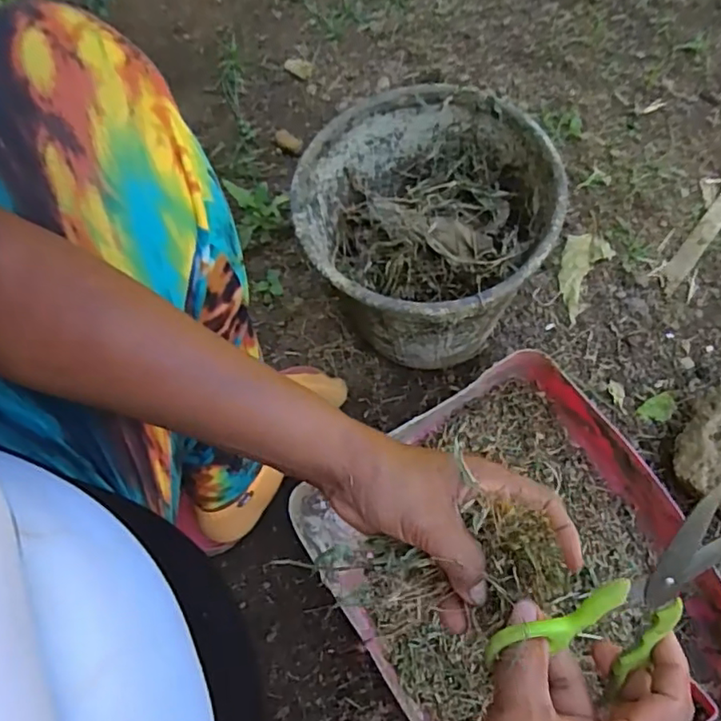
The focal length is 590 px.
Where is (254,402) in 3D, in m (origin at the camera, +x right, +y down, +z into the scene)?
(-0.056, 0.027, 0.330)

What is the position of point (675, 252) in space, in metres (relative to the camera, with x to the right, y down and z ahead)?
(0.447, -0.144, 0.833)

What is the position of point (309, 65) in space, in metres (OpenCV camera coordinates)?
(-0.071, -0.450, 1.051)

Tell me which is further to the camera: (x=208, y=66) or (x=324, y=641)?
(x=208, y=66)

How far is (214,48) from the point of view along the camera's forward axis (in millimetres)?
1069

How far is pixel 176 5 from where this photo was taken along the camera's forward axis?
1143 millimetres

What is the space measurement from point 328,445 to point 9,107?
0.817 ft

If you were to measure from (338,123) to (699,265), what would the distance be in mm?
535

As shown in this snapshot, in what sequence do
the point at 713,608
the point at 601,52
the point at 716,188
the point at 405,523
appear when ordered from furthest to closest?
the point at 601,52 > the point at 716,188 > the point at 713,608 > the point at 405,523

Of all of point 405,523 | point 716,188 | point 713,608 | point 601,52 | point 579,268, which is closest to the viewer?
point 405,523

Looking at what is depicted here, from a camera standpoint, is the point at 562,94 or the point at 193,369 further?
the point at 562,94

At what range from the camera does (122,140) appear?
38.1 centimetres

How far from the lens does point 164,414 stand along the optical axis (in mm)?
338

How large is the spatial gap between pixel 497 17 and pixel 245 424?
1012 mm

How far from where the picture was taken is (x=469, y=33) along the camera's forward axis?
41.91 inches

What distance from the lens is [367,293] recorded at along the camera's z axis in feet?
1.850

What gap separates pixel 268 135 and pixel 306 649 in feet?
2.457

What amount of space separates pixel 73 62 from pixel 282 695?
1.915ft

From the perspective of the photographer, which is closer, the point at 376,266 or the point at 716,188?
the point at 376,266

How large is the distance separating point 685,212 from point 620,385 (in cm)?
31.1

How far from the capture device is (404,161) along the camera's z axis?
0.733 m

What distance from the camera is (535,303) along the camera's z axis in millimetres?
803

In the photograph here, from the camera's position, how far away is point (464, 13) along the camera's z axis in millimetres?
1084
